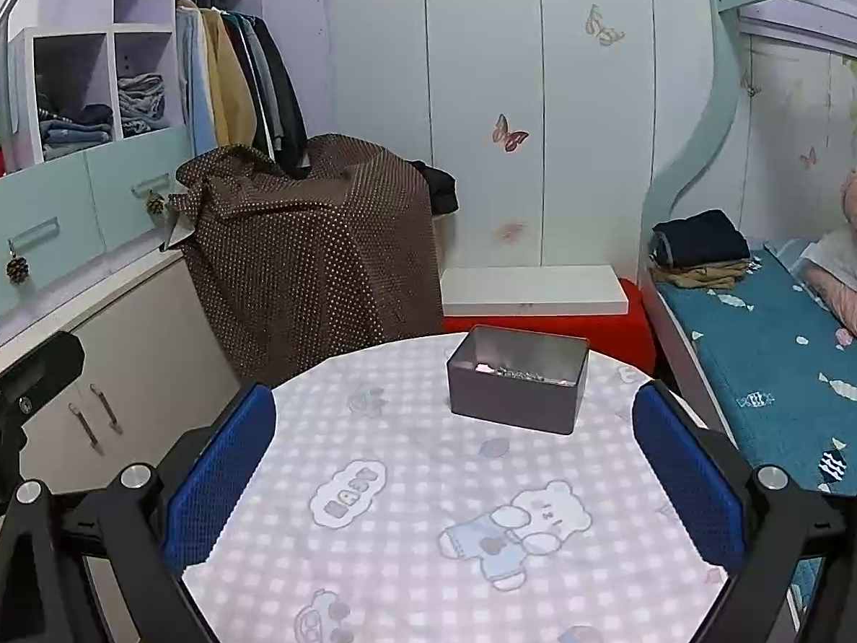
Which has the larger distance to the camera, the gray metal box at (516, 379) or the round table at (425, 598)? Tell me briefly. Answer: The gray metal box.
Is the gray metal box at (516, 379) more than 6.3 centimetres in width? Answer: Yep
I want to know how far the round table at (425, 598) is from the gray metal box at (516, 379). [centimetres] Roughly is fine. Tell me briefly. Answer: I get 23 centimetres.
